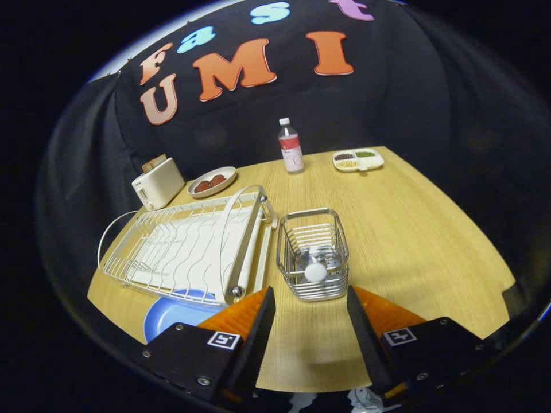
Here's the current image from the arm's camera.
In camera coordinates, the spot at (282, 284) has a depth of 24 centimeters.
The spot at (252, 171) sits 65 centimeters from the camera.
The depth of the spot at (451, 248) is 19 centimeters.
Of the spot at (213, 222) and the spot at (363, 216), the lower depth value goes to the spot at (363, 216).
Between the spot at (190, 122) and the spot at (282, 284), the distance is 83 centimeters.
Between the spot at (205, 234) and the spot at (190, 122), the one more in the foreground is the spot at (205, 234).
